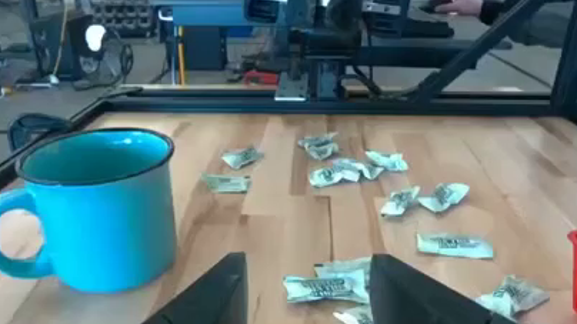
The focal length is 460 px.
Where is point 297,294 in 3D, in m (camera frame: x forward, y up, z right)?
(0.329, -0.096, 0.007)

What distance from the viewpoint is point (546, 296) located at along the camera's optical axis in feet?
1.108

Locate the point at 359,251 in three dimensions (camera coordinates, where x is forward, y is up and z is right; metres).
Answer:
(0.391, -0.076, 0.059)

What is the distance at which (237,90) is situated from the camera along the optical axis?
0.750m

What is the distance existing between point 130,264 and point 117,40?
12.234ft

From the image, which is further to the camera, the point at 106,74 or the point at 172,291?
the point at 106,74

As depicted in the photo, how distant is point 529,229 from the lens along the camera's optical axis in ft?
1.407

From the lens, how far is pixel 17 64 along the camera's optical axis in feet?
11.486

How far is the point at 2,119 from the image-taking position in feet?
9.257

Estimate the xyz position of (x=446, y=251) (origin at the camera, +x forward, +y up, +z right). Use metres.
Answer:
(0.394, -0.077, 0.134)

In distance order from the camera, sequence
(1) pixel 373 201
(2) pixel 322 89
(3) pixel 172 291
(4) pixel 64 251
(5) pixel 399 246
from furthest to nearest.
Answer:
(2) pixel 322 89
(1) pixel 373 201
(5) pixel 399 246
(3) pixel 172 291
(4) pixel 64 251

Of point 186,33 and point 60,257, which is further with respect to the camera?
point 186,33

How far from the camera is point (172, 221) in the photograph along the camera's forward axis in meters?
0.353

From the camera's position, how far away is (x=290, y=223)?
0.427 m

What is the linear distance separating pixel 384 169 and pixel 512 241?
16.5cm

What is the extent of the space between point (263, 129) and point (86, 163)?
31.4 centimetres

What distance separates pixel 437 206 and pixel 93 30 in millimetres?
3664

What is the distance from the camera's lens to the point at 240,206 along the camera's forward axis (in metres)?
0.451

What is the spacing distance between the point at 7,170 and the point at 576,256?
52.2cm

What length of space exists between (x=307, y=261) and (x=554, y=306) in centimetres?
18.1

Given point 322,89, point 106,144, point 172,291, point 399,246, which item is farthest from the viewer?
point 322,89

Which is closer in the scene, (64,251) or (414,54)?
(64,251)

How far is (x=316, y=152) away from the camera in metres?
0.567
